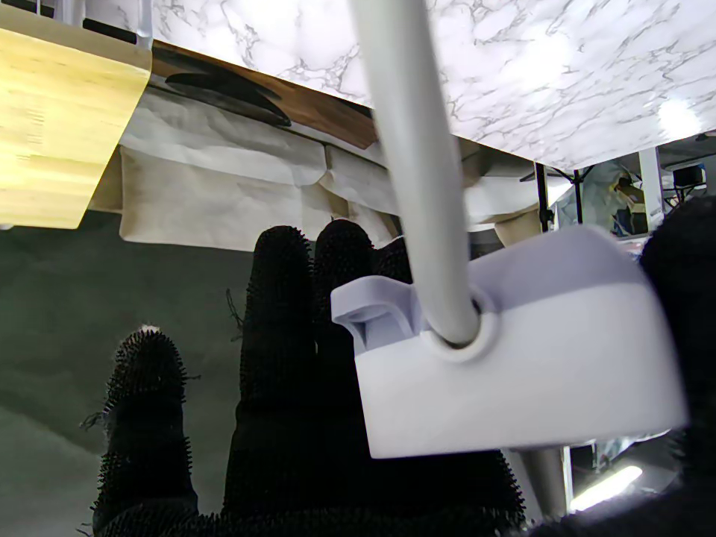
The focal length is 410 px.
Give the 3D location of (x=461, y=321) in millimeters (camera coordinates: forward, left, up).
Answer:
(61, -16, -8)

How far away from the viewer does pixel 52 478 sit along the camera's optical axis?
0.482 meters

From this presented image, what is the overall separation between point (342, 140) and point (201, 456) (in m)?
0.685

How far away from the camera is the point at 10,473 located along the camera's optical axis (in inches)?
18.18

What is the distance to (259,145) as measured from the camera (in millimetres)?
778

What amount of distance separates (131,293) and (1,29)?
0.535m

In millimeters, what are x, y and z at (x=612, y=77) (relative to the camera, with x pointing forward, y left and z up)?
(492, -310, 231)

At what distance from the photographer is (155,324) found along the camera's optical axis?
59.1cm

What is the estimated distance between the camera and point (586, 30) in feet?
1.326

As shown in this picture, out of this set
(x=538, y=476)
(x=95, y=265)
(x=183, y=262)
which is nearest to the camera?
(x=95, y=265)

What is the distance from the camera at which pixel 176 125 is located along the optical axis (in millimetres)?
683

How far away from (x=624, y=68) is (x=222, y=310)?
635 millimetres

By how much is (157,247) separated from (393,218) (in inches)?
21.50

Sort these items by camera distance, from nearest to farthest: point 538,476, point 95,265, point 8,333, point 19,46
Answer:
point 19,46 → point 8,333 → point 95,265 → point 538,476

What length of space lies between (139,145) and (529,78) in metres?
0.567

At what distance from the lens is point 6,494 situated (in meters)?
0.456

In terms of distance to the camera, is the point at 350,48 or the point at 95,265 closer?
the point at 350,48

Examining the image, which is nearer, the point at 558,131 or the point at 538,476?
the point at 558,131

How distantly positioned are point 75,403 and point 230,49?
463 millimetres

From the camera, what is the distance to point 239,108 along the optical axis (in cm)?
77.1

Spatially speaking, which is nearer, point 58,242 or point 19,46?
point 19,46

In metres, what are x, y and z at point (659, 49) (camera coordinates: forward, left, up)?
(0.438, -0.328, 0.237)

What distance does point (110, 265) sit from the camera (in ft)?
1.890
